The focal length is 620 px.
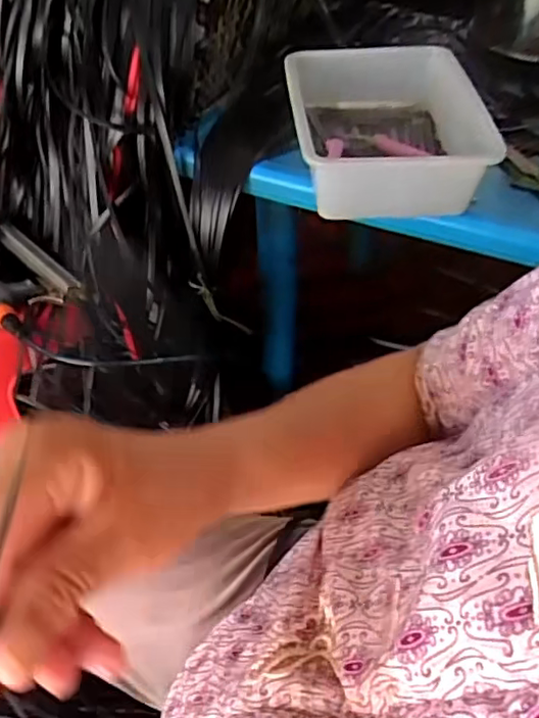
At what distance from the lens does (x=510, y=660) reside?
17.5 cm

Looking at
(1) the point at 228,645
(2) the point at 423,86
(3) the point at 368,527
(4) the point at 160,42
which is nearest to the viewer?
(3) the point at 368,527

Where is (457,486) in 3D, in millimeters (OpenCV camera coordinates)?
(71, 48, 231)

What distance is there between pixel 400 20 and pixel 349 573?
1.067 m

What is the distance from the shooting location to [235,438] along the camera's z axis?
0.949 ft

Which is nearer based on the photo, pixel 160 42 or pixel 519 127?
pixel 160 42

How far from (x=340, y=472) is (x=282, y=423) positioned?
51mm

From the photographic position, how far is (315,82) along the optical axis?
2.717 feet

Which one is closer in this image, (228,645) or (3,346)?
(228,645)

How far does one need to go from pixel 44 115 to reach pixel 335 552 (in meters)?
0.769

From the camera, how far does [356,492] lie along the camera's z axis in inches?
12.49

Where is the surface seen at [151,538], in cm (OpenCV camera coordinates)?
(-4.2, 6.4, 21.8)

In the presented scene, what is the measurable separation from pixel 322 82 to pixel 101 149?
290 mm

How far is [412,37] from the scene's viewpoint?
1.092 meters

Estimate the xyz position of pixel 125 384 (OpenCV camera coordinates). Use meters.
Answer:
(-0.243, 0.046, 1.053)

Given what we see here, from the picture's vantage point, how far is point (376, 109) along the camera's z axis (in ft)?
2.890

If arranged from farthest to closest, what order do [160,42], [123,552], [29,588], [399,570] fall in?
[160,42]
[399,570]
[123,552]
[29,588]

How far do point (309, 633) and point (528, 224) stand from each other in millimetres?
581

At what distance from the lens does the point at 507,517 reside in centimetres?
20.6

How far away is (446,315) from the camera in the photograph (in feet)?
4.990

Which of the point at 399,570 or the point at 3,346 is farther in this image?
the point at 3,346

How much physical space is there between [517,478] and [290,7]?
3.139 ft

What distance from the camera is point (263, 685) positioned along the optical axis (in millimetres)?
279
